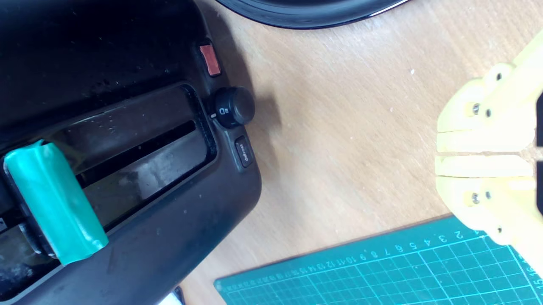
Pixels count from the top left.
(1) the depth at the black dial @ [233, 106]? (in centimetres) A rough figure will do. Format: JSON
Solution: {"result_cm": 26}
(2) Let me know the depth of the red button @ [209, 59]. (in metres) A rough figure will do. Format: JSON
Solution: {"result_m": 0.28}
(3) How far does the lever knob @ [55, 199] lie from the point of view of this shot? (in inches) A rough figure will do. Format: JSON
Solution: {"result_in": 6}
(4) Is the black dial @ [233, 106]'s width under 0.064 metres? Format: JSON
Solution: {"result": true}
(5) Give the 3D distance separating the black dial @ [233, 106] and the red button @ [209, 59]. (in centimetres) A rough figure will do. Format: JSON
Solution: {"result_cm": 5}
